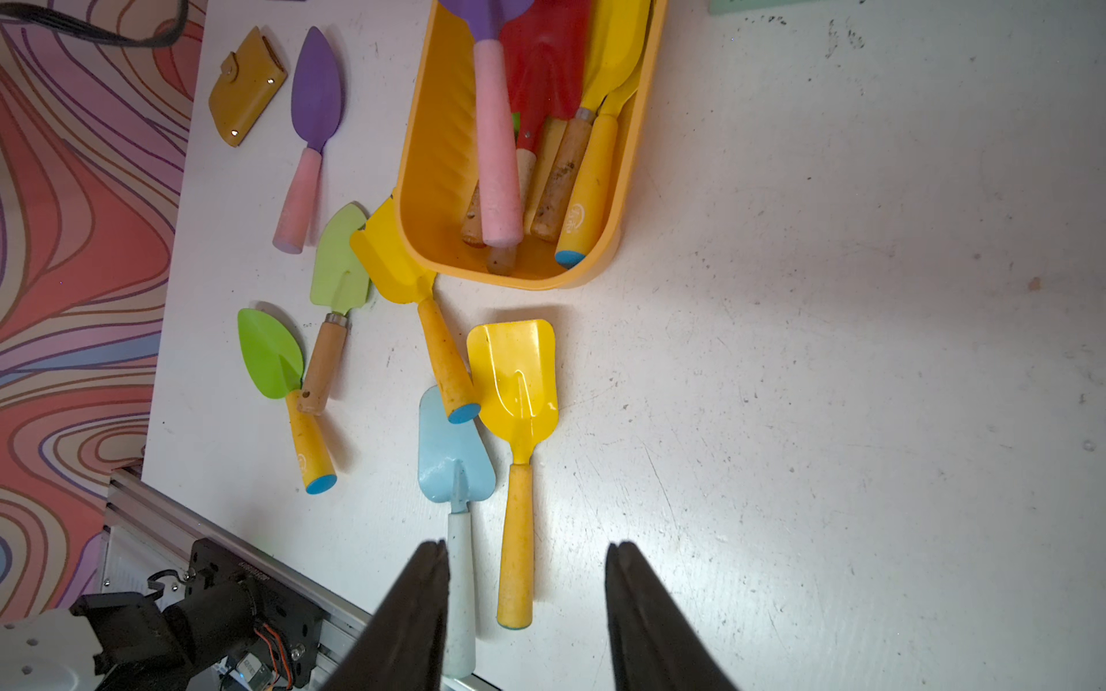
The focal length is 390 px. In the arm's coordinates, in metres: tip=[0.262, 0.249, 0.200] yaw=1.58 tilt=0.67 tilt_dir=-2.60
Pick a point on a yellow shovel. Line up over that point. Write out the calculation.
Yellow shovel: pixel (401, 279)
Spot straight below the gripper: (638, 450)
Gap right in the image ≈ -0.206 m
Gap up in the image ≈ 0.131 m
Image right, in the arm's axes = (cos(yaw), sin(yaw)) = (cos(1.58), sin(1.58)) = (-0.009, 1.000)
Image up, in the arm's axes = (-sin(yaw), cos(yaw)) = (-1.000, -0.009)
Move = gap right · image right + gap up · image up = -0.206 · (-0.009, 1.000) + 0.131 · (-1.000, -0.009) = (-0.129, -0.207) m
Target = tip + move = (0.262, 0.249) + (-0.129, -0.207) = (0.133, 0.042) m
Length of the move = √((-0.129)² + (-0.207)²) = 0.244 m
Lined up before moving (within 0.02 m)? 0.244 ≥ 0.02, so no
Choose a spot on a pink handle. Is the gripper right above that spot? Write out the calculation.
Pink handle: pixel (297, 209)
Spot straight below the gripper: (638, 450)
Gap right in the image ≈ -0.314 m
Gap up in the image ≈ 0.199 m
Image right, in the arm's axes = (cos(yaw), sin(yaw)) = (cos(1.58), sin(1.58)) = (-0.009, 1.000)
Image up, in the arm's axes = (-sin(yaw), cos(yaw)) = (-1.000, -0.009)
Move = gap right · image right + gap up · image up = -0.314 · (-0.009, 1.000) + 0.199 · (-1.000, -0.009) = (-0.196, -0.316) m
Target = tip + move = (0.262, 0.249) + (-0.196, -0.316) = (0.066, -0.067) m
Length of the move = √((-0.196)² + (-0.316)²) = 0.372 m
Lined up (within 0.02 m)? 0.372 ≥ 0.02, so no
